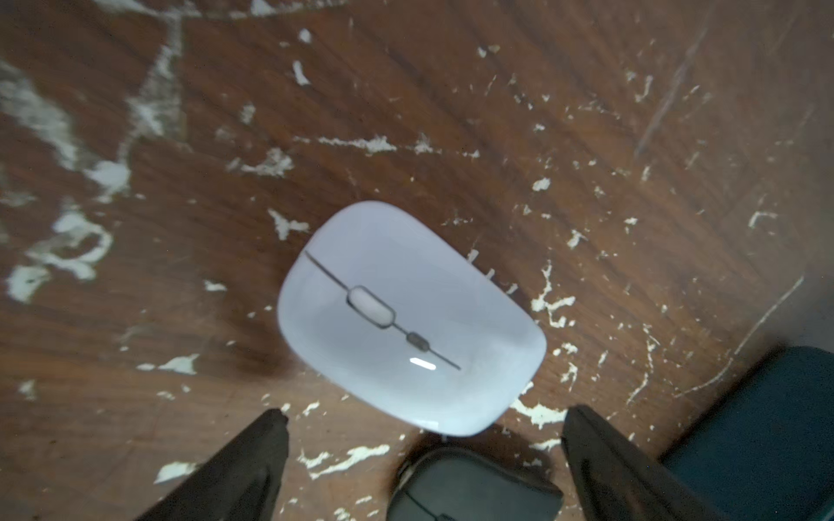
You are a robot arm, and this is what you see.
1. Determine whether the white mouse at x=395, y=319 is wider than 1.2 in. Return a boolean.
True
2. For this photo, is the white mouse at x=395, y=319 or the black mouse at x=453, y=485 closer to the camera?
The nearer to the camera, of the white mouse at x=395, y=319 and the black mouse at x=453, y=485, is the white mouse.
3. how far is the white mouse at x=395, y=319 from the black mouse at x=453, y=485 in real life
A string stretched from the black mouse at x=453, y=485 to the white mouse at x=395, y=319 would measure 3.4 in.
